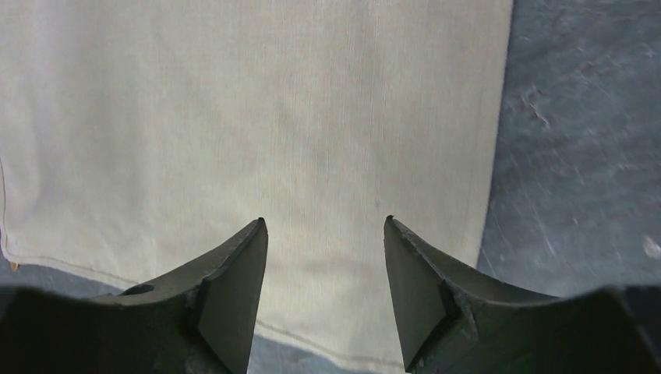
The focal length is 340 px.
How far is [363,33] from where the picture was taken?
0.655 feet

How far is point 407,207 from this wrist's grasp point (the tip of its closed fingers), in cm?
7.4

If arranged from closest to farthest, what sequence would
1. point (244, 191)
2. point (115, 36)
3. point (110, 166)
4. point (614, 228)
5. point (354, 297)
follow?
point (614, 228) → point (354, 297) → point (244, 191) → point (115, 36) → point (110, 166)

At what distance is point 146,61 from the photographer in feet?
0.88

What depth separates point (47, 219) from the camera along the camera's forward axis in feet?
1.16

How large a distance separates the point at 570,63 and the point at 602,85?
18 millimetres

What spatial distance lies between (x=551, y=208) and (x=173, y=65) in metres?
0.27

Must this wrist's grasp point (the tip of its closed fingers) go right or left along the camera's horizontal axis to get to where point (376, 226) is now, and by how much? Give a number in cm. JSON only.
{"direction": "right", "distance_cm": 3.2}

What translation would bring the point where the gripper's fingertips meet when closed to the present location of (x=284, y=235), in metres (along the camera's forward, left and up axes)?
(0.091, 0.030, -0.017)

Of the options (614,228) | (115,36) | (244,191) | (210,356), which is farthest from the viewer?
(115,36)

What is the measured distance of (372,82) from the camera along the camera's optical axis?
7.93 inches

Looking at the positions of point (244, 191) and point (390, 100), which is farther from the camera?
point (244, 191)

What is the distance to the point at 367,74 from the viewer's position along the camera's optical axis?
0.20 metres

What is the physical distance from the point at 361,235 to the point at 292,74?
0.12 m

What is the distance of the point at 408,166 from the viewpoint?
7.90 inches

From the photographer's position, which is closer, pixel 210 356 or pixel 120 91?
pixel 210 356

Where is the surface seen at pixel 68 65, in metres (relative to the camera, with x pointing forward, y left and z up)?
(0.305, 0.238, 0.113)

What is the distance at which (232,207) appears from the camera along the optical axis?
0.839ft

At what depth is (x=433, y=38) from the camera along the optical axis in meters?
0.18

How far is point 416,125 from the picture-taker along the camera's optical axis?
0.20 metres

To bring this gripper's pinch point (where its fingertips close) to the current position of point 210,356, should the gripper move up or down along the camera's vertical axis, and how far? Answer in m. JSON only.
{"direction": "down", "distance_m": 0.023}

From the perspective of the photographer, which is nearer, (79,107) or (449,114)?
(449,114)

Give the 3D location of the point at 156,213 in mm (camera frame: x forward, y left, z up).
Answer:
(289, 148, -22)

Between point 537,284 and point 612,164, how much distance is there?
72 millimetres

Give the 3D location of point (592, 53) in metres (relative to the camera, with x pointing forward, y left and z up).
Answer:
(0.160, -0.126, 0.065)

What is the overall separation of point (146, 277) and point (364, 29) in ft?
0.91

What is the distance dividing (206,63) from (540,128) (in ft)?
0.72
